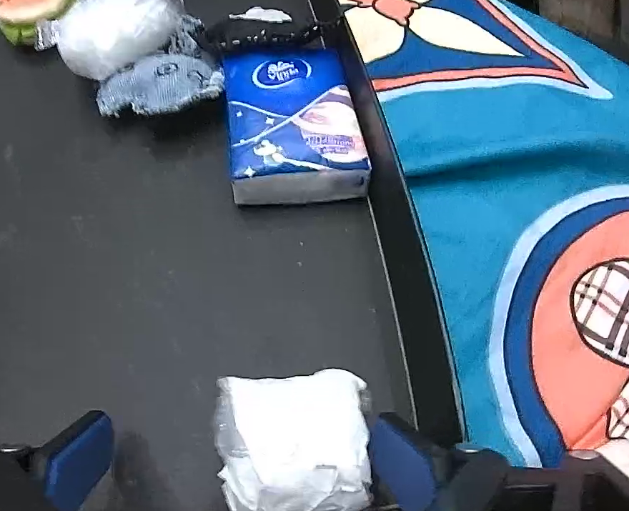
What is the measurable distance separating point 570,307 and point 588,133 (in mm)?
90

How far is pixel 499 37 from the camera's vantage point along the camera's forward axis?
0.278 m

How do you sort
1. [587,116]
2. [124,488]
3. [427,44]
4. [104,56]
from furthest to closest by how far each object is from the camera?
1. [427,44]
2. [587,116]
3. [104,56]
4. [124,488]

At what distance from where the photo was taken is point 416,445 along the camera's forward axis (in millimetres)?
103

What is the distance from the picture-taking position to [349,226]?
20.3cm

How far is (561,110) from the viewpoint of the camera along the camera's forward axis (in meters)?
0.245

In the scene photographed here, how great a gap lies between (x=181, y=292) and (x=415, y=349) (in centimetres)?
8.3

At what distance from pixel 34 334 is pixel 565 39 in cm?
32.6

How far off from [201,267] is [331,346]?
0.055 meters

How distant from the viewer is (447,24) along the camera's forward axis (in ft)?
0.920

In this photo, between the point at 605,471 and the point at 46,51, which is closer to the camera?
the point at 605,471

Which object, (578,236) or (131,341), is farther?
(578,236)

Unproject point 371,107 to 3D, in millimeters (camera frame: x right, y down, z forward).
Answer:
(22, -55, 195)

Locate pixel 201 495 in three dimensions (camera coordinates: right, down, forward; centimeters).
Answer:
(-3.3, 7.3, 14.8)

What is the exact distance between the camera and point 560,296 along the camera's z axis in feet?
0.646

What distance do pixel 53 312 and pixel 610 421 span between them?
209 mm

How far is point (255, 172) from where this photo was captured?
7.48 inches

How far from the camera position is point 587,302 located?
0.195 m

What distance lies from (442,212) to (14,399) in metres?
0.179

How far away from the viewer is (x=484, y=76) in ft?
0.847

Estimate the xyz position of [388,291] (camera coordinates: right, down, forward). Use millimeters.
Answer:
(27, 13, 190)

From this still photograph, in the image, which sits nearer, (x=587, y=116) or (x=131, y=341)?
(x=131, y=341)

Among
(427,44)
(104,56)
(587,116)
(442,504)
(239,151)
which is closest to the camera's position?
(442,504)
